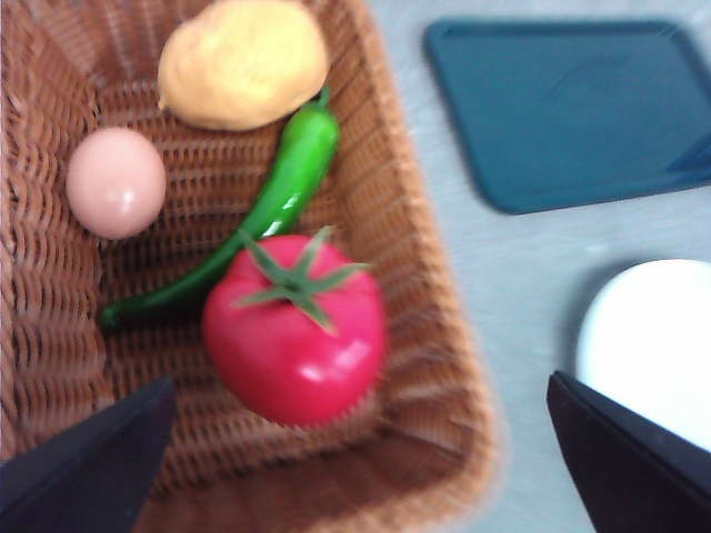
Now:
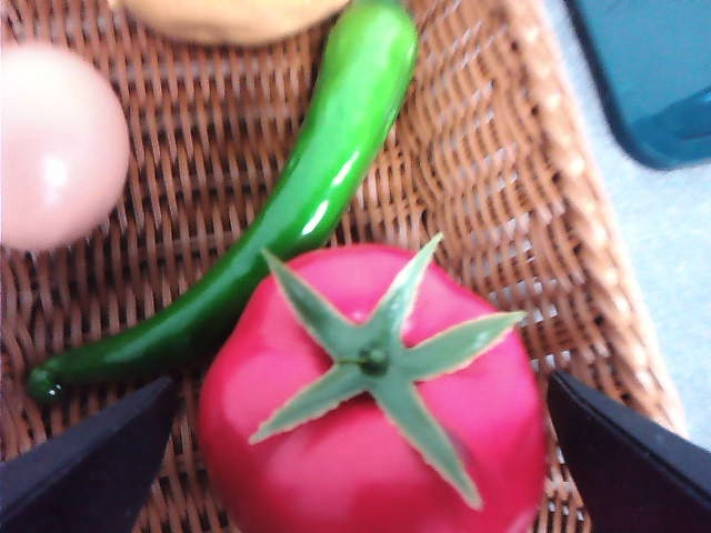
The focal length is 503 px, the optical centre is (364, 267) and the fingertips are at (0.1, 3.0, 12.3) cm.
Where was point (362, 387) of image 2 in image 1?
[285, 295]
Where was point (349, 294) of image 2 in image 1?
[283, 255]
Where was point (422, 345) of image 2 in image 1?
[318, 279]
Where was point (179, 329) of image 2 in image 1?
[191, 285]
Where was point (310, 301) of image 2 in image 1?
[263, 256]
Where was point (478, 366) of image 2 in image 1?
[346, 289]
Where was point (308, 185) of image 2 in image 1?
[268, 209]
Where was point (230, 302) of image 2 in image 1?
[220, 270]
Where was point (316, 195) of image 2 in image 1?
[272, 214]
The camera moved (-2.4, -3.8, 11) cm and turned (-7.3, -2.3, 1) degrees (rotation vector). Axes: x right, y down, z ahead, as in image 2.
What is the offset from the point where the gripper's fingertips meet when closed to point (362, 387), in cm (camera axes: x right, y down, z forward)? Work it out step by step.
Match in image 1: (285, 295)
Lens distortion: small
Corrected for the turn = (285, 295) rotated by (7.3, 2.3, -1) degrees = (305, 232)
Shift in y = 232 − 387 = -155 px
Pixels from centre = 232 − 267 = -35 px
Depth = (focal length × move down − pixels from centre × move ahead) ÷ shift = (503 × (-3.8) − (-35) × 11) ÷ (-155) = (-1911.4 − (-385)) ÷ (-155) = -1526.4 ÷ (-155) = 9.8 cm
Right of the camera = (x − centre x) × depth ÷ focal length = (362 − 364) × 9.8 ÷ 503 = 0.0 cm
Down from the camera = (y − centre y) × depth ÷ focal length = (387 − 267) × 9.8 ÷ 503 = 2.3 cm
Offset = (right, down, depth) − fingertips = (0.0, 2.3, 9.8) − (0.1, 3.0, 12.3) = (-0.1, -0.7, -2.5) cm
Between the fingers? maybe
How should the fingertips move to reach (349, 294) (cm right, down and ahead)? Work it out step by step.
Match in image 1: (283, 255)
Lens distortion: small
Corrected for the turn = (283, 255) rotated by (7.3, 2.3, -1) degrees = (302, 192)
Shift in y = 192 − 294 = -102 px
Pixels from centre = 192 − 267 = -75 px
Depth = (focal length × move down − pixels from centre × move ahead) ÷ shift = (503 × (-3.8) − (-75) × 11) ÷ (-102) = (-1911.4 − (-825)) ÷ (-102) = -1086.4 ÷ (-102) = 10.7 cm
Right of the camera = (x − centre x) × depth ÷ focal length = (349 − 364) × 10.7 ÷ 503 = -0.3 cm
Down from the camera = (y − centre y) × depth ÷ focal length = (294 − 267) × 10.7 ÷ 503 = 0.6 cm
Offset = (right, down, depth) − fingertips = (-0.3, 0.6, 10.7) − (0.1, 3.0, 12.3) = (-0.4, -2.4, -1.6) cm
Between the fingers? no
